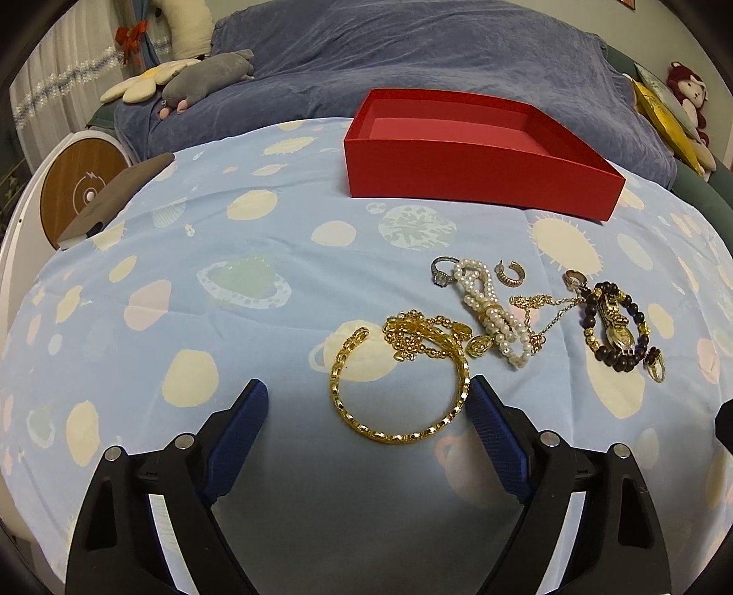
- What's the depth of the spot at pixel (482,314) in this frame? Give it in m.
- about 0.133 m
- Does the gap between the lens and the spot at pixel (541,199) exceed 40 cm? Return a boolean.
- false
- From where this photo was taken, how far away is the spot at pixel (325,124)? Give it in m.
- about 0.336 m
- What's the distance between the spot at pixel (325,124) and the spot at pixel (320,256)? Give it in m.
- about 0.283 m
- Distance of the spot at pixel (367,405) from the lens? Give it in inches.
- about 4.5 in
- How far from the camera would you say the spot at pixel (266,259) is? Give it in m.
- about 0.171 m
